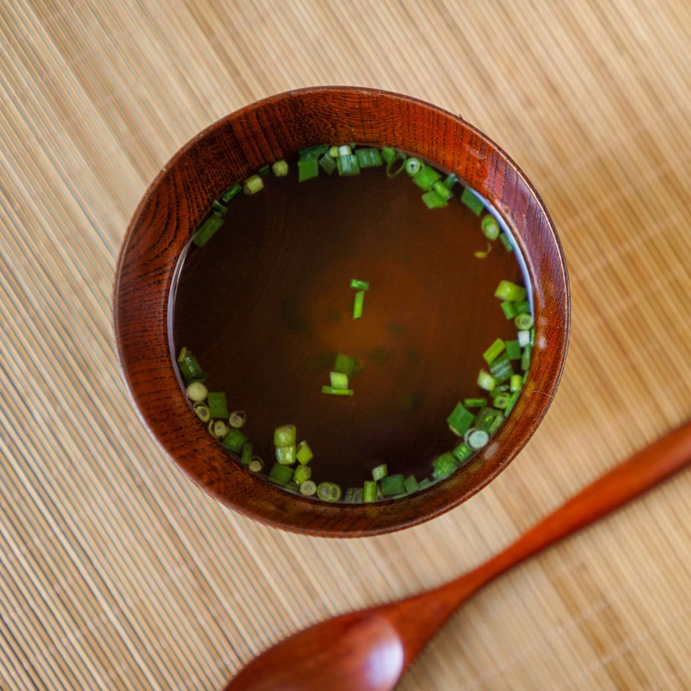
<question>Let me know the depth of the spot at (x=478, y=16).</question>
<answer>26.1 cm</answer>
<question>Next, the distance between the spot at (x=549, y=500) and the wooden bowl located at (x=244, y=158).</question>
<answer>12.2 cm</answer>
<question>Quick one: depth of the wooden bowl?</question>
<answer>25.0 cm</answer>
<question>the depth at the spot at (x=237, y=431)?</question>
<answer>25.7 cm</answer>
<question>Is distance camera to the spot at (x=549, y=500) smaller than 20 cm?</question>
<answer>no</answer>
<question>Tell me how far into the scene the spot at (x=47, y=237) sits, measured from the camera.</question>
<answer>26.1 cm</answer>
